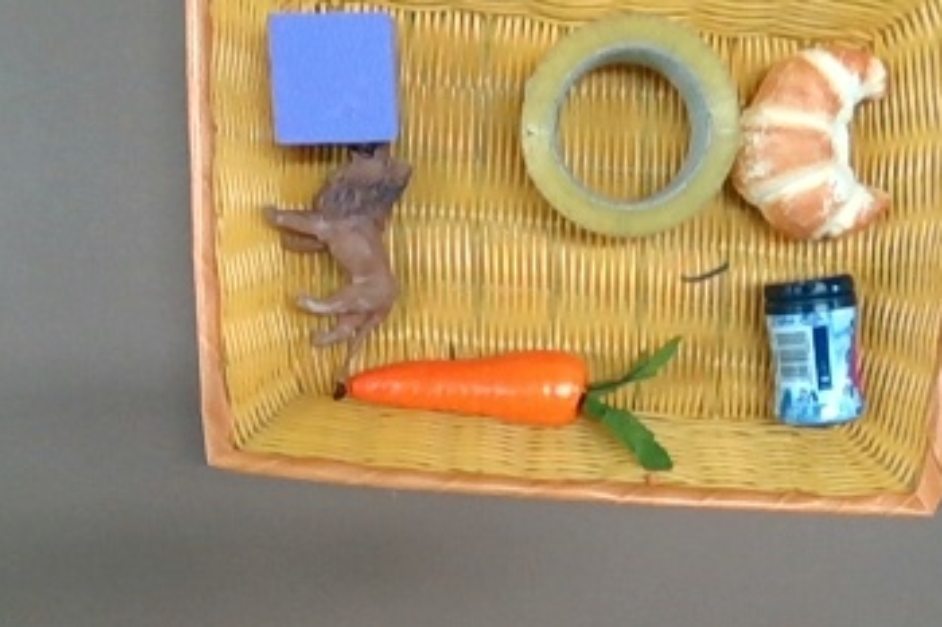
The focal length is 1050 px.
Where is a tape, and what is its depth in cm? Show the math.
Position in the image: (658, 47)
Edge pixels: (629, 17), (629, 235)
Size in the image = 235 - 17 = 218 px
Real size: about 11.0 cm
Depth = focal length * real size / size in the image = 1050 * 11.0 / 218 = 53.0 cm
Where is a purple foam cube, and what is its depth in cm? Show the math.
Position in the image: (335, 60)
Edge pixels: (330, 14), (336, 143)
Size in the image = sqrt((336 - 330)^2 + (143 - 14)^2) = 129 px
Real size: about 6.1 cm
Depth = focal length * real size / size in the image = 1050 * 6.1 / 129 = 49.7 cm
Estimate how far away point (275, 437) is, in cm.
56.5
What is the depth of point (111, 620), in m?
0.63
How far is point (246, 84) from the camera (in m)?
0.54
